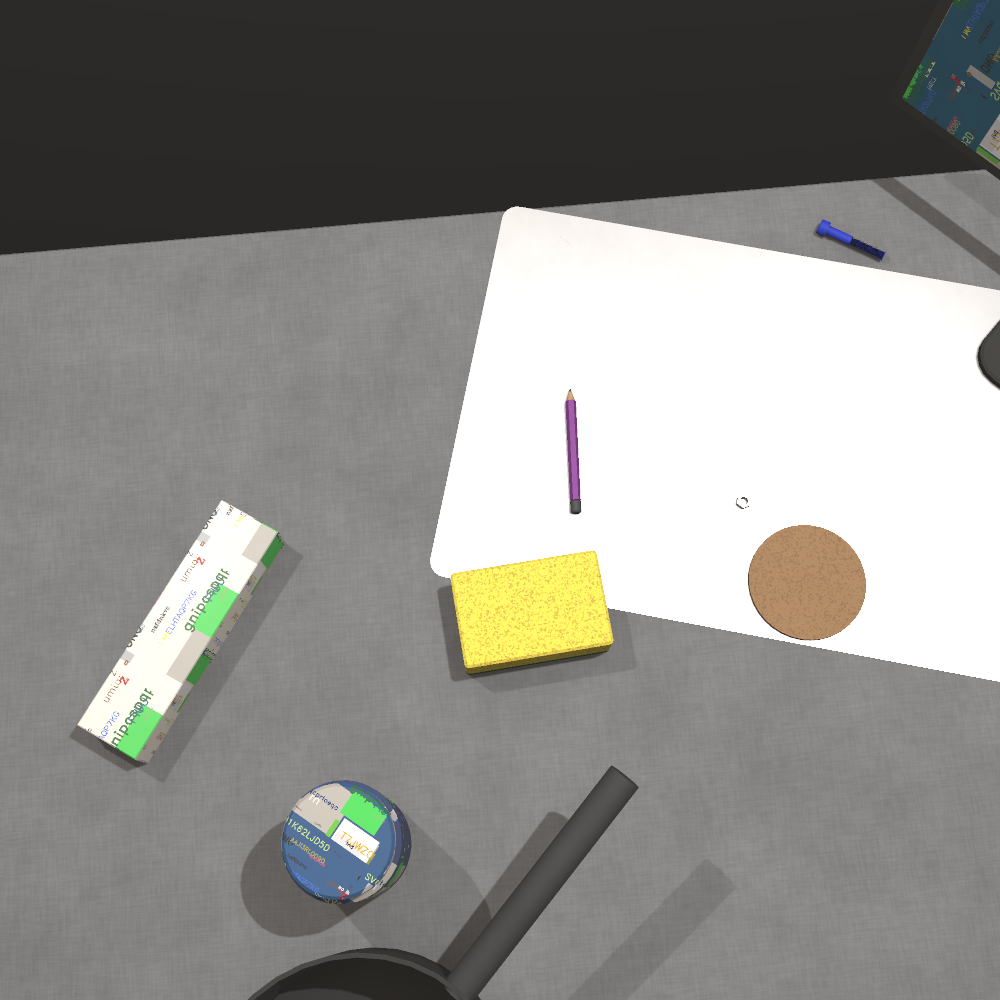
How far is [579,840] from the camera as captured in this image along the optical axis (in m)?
0.83

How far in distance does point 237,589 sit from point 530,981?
0.35 metres

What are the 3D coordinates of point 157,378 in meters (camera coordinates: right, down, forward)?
(-0.271, -0.096, 1.055)

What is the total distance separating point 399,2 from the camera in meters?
1.26

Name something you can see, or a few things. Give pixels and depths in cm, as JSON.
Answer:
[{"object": "sponge", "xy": [531, 612], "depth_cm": 96.6}, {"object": "box", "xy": [182, 633], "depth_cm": 96.4}]

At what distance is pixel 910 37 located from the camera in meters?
1.40

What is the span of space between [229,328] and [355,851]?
1.456 ft

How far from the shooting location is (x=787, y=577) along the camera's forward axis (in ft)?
3.31

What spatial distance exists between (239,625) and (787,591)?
0.41 meters

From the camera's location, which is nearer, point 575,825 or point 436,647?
point 575,825

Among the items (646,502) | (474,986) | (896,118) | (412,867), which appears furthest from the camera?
(896,118)

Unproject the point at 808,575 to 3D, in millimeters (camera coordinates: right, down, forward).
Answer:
(234, 57, 1009)

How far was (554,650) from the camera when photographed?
959 millimetres

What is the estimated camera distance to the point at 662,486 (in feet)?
3.39

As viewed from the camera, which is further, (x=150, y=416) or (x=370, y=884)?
(x=150, y=416)

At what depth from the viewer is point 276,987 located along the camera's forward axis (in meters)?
0.87

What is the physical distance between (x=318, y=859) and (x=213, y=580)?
0.779 ft

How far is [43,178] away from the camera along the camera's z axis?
1.50 metres
